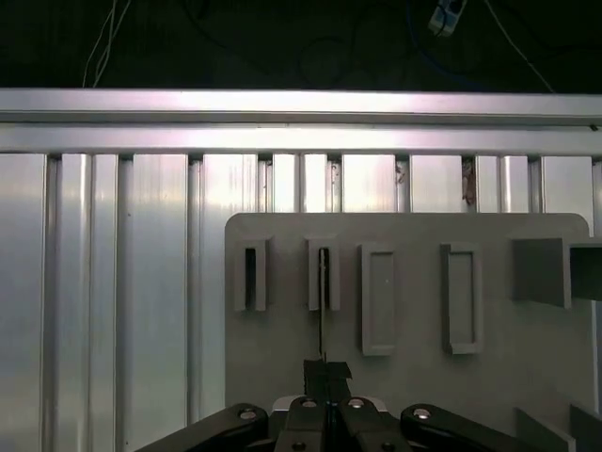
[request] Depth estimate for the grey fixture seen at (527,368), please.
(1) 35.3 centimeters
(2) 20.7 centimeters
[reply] 2
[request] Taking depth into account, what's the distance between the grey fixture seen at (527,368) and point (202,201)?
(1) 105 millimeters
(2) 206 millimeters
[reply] 2
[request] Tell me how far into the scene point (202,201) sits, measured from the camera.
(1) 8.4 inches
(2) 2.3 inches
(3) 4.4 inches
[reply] 1
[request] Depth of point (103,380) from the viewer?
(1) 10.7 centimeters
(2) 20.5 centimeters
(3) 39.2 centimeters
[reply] 2
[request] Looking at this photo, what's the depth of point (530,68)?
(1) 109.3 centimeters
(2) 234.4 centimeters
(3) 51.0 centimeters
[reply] 1
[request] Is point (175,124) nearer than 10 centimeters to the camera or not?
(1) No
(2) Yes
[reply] 1
